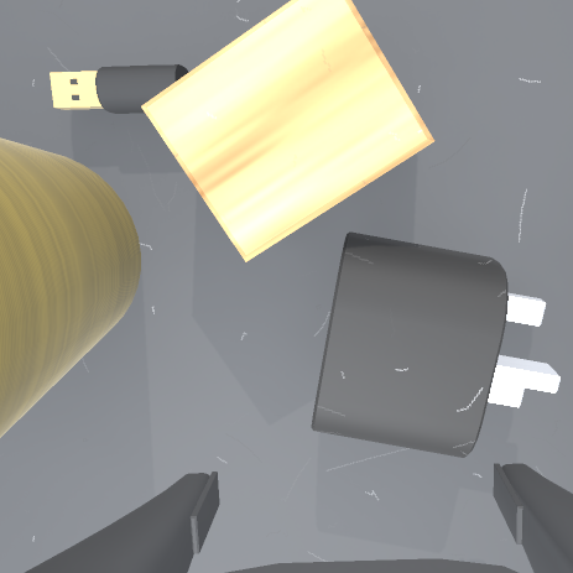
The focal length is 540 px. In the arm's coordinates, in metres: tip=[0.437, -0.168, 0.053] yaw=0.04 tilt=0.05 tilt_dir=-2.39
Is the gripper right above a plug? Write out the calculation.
Plug: pixel (113, 87)
Spot straight below the gripper: (358, 417)
Gap right in the picture: about -0.055 m
Gap up in the picture: about 0.088 m
Picture right, in the arm's axes = (cos(yaw), sin(yaw)) = (cos(0.04), sin(0.04)) = (0.999, 0.040)
Picture up, in the arm's axes = (-sin(yaw), cos(yaw)) = (-0.040, 0.999)
Move = gap right * picture right + gap up * picture up = -0.055 * (0.999, 0.040) + 0.088 * (-0.040, 0.999) = (-0.058, 0.086) m
New position = tip + move = (0.437, -0.168) + (-0.058, 0.086) = (0.379, -0.082) m
Length of the move = sqrt((-0.058)^2 + 0.086^2) = 0.104 m
Lined up (within 0.02 m)? 0.104 >= 0.02, so no
